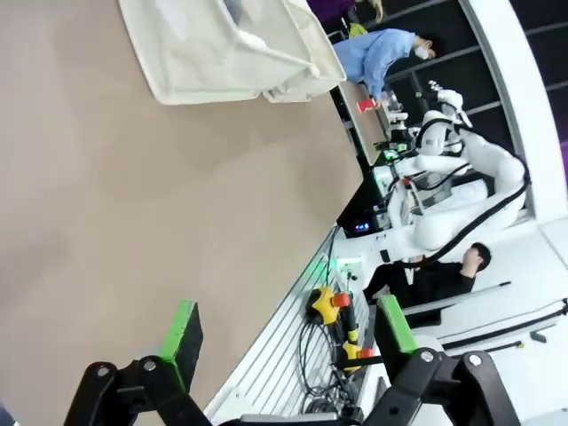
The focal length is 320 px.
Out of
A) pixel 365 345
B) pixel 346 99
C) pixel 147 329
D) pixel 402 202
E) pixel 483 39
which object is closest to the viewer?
pixel 147 329

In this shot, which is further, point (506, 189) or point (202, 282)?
point (506, 189)

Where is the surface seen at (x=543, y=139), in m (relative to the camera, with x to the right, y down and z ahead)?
(3.440, -1.036, 3.175)

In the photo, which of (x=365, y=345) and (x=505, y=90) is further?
(x=505, y=90)

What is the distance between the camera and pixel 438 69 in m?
3.720

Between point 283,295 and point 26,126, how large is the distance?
411mm

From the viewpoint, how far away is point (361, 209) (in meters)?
2.148

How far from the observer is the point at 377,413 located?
0.078 meters

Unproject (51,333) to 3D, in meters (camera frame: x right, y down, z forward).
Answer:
(-0.177, 0.088, 0.190)

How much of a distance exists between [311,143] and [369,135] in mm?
1472

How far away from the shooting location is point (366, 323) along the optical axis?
1.221 metres

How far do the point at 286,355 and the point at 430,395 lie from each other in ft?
2.152

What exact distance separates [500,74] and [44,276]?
4650mm

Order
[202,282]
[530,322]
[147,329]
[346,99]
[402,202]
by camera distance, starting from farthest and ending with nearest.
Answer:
1. [402,202]
2. [346,99]
3. [530,322]
4. [202,282]
5. [147,329]

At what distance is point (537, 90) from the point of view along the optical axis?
9.881 feet

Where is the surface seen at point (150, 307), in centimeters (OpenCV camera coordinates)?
(-12.7, 8.5, 28.1)

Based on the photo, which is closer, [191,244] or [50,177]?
[50,177]

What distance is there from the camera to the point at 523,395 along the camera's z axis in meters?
1.750

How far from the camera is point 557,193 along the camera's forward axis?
3.260m

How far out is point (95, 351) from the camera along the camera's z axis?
217 mm

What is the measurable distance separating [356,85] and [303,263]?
81.70 inches

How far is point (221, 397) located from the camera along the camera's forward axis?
48.7cm

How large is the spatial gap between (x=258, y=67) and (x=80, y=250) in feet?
1.021
